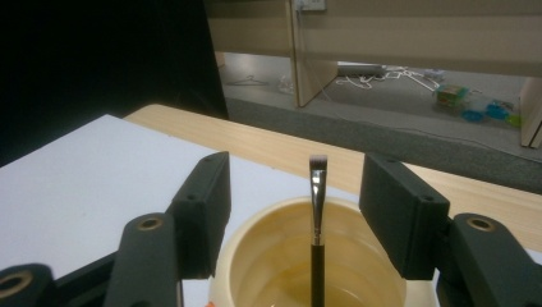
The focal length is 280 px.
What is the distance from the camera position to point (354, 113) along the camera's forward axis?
5.864 feet

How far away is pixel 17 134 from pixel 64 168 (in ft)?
1.906

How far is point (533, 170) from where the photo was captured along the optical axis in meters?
1.286

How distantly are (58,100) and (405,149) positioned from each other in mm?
1596

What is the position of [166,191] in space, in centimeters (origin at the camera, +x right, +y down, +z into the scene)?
(-12.6, 4.6, 33.8)

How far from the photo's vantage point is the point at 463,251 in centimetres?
6.1

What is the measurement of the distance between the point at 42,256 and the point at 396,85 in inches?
85.61

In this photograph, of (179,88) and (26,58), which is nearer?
(26,58)

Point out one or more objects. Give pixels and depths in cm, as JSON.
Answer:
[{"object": "brush", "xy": [317, 211], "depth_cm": 15.1}, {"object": "cream holder", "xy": [269, 269], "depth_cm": 19.0}]

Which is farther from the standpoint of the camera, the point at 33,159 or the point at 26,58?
the point at 26,58

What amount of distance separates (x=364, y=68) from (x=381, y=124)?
75.0cm

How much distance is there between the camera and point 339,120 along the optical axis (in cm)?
172.4

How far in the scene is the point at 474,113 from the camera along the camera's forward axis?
1.633m

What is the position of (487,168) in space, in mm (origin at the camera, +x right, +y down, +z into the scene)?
(1082, 73, 1374)

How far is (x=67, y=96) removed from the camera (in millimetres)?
894

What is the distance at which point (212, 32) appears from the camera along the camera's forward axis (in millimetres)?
2006

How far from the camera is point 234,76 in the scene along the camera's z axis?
2.544 metres

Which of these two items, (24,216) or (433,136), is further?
(433,136)
